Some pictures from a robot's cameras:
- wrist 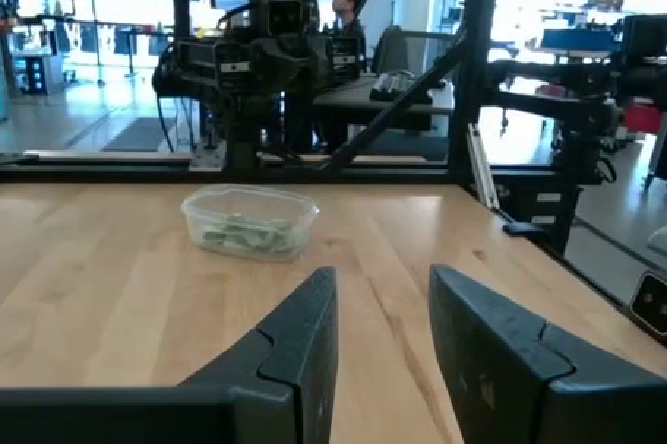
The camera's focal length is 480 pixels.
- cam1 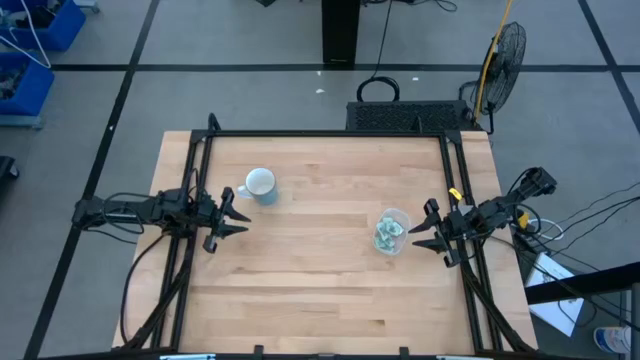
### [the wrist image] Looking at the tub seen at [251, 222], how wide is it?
5.5 inches.

